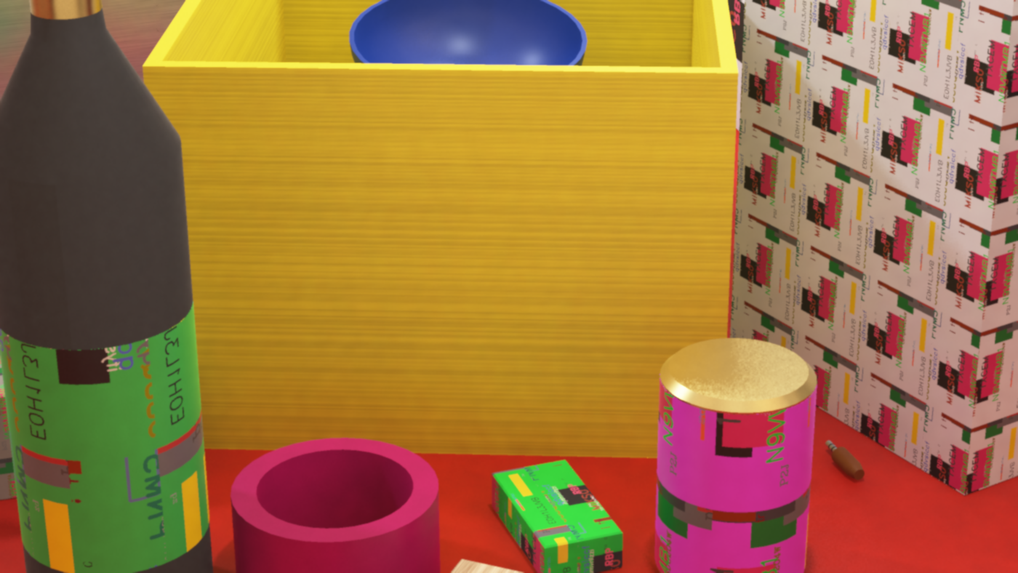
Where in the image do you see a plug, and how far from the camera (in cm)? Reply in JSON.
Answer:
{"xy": [846, 461], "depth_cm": 111.0}

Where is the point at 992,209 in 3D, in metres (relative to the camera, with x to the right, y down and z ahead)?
(0.238, -0.038, 1.024)

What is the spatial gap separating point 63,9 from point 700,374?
0.34 metres

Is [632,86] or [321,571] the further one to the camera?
[632,86]

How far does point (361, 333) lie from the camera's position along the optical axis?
1.11m

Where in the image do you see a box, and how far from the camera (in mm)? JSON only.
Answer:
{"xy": [556, 519], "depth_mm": 1032}

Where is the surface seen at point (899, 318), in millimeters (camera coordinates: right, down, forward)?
(207, 17, 1104)

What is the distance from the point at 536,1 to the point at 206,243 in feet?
1.18

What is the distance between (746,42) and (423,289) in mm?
234

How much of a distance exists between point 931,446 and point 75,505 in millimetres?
452

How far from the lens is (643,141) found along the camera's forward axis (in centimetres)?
105.6

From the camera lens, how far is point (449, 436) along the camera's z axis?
44.57 inches

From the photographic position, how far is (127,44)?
5.367ft

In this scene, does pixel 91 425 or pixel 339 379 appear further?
pixel 339 379

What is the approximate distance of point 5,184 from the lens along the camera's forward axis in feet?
2.89

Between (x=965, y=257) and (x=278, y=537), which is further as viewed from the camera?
(x=965, y=257)

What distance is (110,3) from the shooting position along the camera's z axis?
1.62 meters

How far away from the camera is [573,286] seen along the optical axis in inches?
42.96

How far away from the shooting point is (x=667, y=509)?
99.8cm
